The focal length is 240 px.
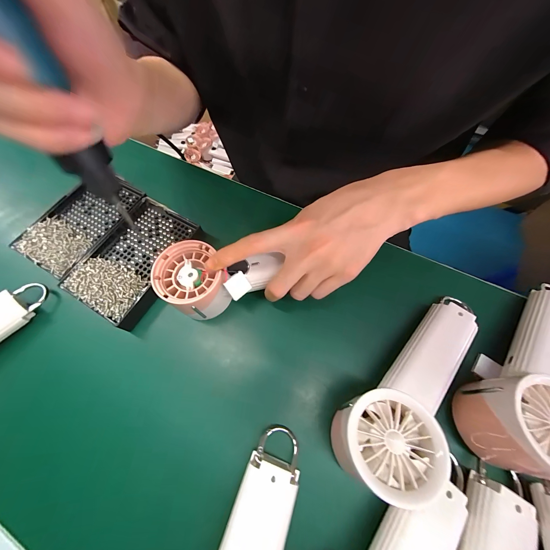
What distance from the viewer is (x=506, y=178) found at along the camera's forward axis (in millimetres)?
221

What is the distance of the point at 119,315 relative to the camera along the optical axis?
234mm

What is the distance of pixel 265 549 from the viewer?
159mm

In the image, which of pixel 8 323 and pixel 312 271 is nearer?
pixel 312 271

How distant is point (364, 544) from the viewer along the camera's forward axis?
16.8 centimetres

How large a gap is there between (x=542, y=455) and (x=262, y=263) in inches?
9.09

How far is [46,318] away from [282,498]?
0.973 feet

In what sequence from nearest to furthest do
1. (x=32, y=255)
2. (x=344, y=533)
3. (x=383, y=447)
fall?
(x=383, y=447) < (x=344, y=533) < (x=32, y=255)

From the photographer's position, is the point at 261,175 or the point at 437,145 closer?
the point at 437,145

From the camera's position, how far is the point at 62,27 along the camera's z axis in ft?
0.354

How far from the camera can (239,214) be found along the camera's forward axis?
317 millimetres

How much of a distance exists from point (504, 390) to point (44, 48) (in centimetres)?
33.4

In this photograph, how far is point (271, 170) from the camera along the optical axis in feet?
1.005

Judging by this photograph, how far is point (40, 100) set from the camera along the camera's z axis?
0.343 ft

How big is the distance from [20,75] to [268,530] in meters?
0.285

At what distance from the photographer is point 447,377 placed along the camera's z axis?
0.632ft

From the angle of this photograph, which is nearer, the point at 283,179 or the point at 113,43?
the point at 113,43

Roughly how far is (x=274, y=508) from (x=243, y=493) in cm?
2.4

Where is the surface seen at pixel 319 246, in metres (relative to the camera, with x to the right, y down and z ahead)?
(0.037, -0.024, 0.195)

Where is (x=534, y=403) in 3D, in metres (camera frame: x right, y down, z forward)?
(0.181, 0.090, 0.165)

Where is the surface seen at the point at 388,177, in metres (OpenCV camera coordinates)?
(0.098, -0.084, 0.204)

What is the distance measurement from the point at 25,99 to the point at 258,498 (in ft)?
0.866

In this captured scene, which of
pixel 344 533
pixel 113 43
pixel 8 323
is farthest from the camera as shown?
pixel 8 323
